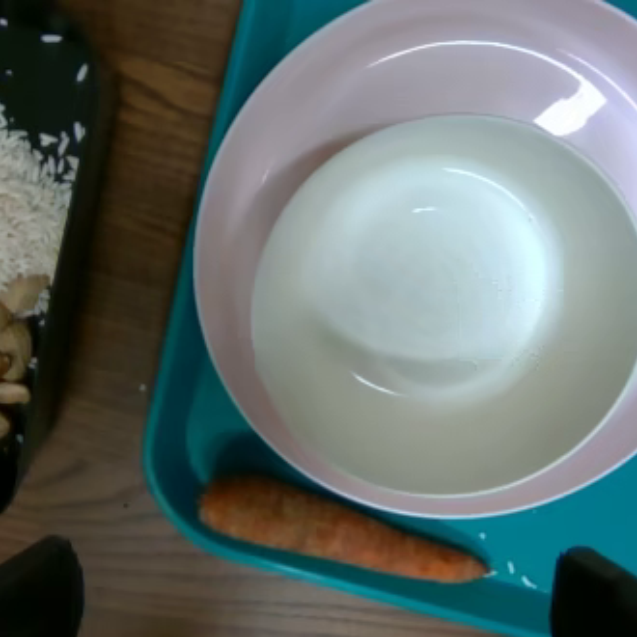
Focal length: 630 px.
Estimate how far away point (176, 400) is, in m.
0.247
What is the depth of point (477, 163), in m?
0.218
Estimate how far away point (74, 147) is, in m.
0.226
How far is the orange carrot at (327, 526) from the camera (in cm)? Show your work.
Physical span ≈ 12.5 cm
Opposite edges: (200, 494), (487, 566)
Span in pixels = √((487 − 200)² + (566 − 494)²) = 296 px
Distance = focal length × physical span ÷ span in pixels = 630 × 12.5 ÷ 296 = 26.6 cm
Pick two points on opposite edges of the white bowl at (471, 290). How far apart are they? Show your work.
Physical span ≈ 12.6 cm
Opposite edges: (451, 116), (451, 495)
Span in pixels = 495 − 116 = 379 px
